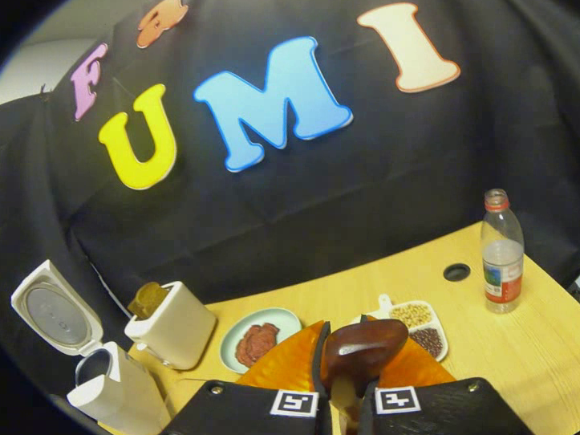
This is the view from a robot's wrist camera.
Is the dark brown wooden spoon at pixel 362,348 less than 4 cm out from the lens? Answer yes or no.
No.
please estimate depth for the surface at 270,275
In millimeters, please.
736 mm.
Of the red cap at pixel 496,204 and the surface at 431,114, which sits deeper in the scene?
The surface at 431,114.
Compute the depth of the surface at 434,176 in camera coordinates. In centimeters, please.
54.1 cm.
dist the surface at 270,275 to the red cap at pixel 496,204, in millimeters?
623 mm.
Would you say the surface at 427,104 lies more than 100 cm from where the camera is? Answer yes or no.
No.
